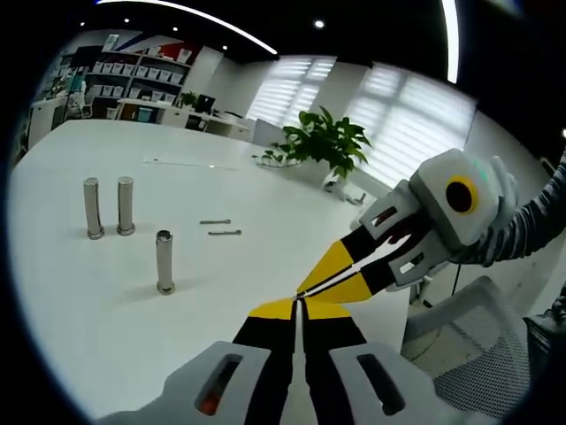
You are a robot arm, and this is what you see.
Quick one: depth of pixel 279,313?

87 mm

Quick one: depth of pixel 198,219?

251 mm

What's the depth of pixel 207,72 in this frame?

3470 mm

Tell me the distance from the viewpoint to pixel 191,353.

98 mm

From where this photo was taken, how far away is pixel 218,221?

267 mm

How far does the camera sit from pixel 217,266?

195 mm

